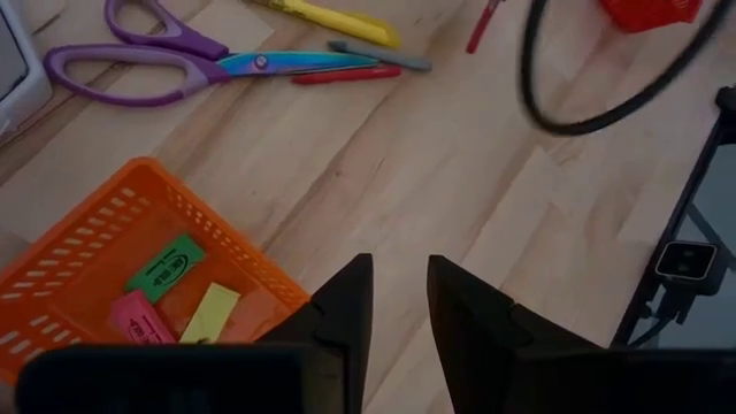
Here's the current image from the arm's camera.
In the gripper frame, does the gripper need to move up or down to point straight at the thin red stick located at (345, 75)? Move up.
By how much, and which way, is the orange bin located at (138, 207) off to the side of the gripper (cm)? Approximately 14.9 cm left.
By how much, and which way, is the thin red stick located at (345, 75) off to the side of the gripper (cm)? Approximately 3.0 cm left.
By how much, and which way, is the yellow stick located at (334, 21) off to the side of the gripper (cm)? Approximately 3.8 cm left.
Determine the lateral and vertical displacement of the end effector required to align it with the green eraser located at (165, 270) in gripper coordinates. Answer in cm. Shift 13.8 cm left and 5.8 cm down.
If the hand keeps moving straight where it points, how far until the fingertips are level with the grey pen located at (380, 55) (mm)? 219 mm more.
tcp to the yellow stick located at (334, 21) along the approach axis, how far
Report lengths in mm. About 215 mm along the axis.
